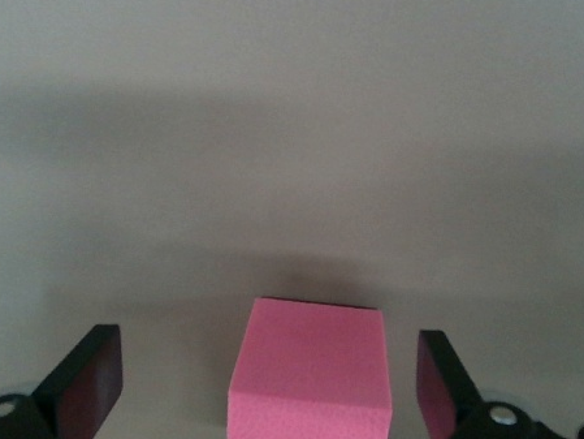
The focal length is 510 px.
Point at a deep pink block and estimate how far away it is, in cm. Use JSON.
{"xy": [311, 384], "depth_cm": 18.8}
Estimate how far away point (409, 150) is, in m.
0.22
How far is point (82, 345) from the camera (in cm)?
13.4
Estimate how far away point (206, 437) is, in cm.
26.9
